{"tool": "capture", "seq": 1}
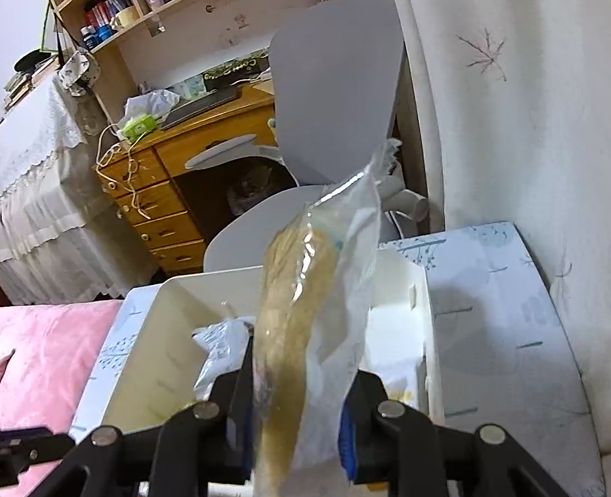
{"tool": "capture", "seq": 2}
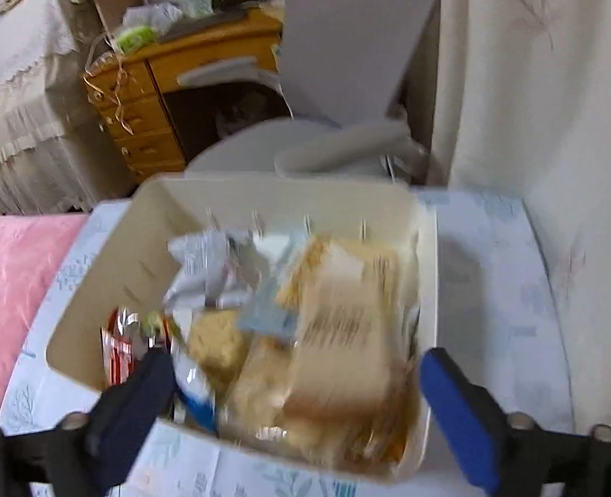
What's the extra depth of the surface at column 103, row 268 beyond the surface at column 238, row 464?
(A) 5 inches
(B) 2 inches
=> (B)
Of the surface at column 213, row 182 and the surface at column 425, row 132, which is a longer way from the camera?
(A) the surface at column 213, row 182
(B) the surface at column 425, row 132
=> (B)
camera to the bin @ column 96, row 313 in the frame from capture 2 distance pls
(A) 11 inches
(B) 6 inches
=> (A)
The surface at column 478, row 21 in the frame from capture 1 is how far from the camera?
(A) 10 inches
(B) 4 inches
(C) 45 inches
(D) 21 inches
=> (A)
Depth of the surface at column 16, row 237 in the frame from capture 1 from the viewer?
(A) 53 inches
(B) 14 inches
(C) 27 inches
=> (A)
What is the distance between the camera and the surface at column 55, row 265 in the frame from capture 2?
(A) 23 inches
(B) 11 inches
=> (A)
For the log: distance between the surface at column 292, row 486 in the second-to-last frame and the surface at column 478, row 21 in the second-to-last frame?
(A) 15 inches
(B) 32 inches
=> (A)
